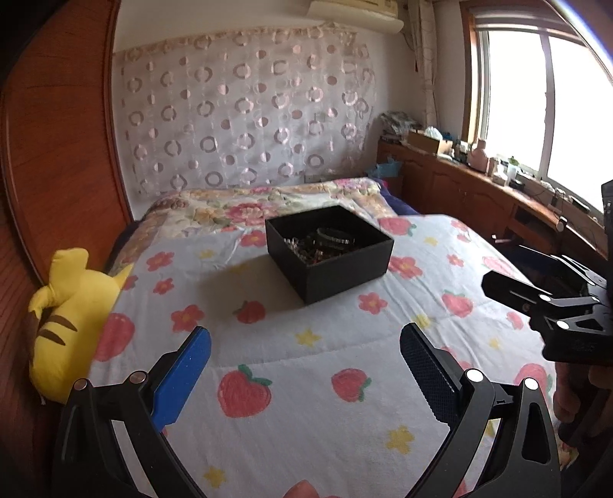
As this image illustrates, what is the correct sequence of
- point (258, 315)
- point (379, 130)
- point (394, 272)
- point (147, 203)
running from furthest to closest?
point (379, 130) → point (147, 203) → point (394, 272) → point (258, 315)

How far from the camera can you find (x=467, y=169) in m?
1.275

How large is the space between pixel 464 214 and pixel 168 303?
165.1 centimetres

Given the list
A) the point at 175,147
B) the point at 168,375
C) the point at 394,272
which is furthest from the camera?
the point at 175,147

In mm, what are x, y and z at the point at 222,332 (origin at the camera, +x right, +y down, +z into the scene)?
(-90, 78, 235)

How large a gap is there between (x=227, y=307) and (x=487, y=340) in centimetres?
32.2

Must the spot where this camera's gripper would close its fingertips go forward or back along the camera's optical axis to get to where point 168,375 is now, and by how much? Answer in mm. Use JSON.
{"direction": "back", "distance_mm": 64}

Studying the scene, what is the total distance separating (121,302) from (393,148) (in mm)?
2219

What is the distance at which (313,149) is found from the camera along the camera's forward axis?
198.1 cm

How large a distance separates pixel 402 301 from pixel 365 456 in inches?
7.45

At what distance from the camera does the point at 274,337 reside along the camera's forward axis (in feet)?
0.766

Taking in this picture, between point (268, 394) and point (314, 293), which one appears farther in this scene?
point (314, 293)

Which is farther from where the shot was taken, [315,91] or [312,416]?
[315,91]

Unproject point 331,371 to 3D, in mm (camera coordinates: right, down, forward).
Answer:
(23, 103, 202)

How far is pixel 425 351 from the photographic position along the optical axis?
0.082 m

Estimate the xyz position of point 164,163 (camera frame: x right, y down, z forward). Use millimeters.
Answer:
(-1244, -850, 1671)

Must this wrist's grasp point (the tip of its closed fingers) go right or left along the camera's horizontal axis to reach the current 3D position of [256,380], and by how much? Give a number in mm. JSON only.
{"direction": "left", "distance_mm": 45}

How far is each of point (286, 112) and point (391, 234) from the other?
182.8 centimetres

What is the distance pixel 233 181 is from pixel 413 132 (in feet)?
5.333

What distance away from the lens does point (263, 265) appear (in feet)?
1.095

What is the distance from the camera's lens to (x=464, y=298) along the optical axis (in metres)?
0.272

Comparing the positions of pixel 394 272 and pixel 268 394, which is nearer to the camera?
pixel 268 394

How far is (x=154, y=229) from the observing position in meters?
0.903

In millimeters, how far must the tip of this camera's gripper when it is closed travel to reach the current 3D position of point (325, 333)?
117

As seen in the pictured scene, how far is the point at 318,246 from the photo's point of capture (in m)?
0.322

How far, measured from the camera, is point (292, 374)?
0.198 meters

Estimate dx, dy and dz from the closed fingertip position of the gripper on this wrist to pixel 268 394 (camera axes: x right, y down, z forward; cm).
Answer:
(-3.3, 8.2, 5.0)
